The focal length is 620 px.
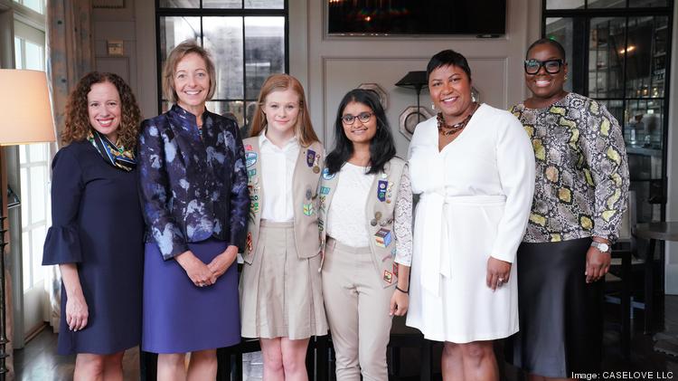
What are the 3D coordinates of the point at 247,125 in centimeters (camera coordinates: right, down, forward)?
(-75, -53, 509)

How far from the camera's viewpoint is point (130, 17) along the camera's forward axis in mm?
4859

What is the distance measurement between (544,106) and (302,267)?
1.10 meters

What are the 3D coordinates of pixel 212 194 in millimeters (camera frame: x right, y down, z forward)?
(-433, 12, 2133)

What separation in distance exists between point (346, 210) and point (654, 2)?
4.21 metres

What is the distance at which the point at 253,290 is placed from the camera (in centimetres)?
223

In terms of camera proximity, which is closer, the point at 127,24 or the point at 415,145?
the point at 415,145

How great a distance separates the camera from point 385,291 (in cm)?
221

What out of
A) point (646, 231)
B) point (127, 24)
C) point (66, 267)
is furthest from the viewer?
point (127, 24)

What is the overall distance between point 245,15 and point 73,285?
3.44 m

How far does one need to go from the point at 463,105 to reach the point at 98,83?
1267 millimetres

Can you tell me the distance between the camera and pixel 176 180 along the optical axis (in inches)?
82.5

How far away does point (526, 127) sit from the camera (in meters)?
2.37

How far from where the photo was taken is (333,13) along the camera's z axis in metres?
4.91

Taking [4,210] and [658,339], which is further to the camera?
[658,339]

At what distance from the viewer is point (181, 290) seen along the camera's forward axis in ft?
6.96

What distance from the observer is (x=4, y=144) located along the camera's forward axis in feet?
7.22

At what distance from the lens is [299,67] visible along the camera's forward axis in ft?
16.3

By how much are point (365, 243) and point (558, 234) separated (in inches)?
28.5

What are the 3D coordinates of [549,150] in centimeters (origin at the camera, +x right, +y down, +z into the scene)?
(78, -15, 232)

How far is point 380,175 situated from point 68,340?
1.20 meters

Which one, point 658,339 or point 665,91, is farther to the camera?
point 665,91

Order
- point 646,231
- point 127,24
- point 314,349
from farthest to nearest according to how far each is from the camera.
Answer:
point 127,24
point 646,231
point 314,349
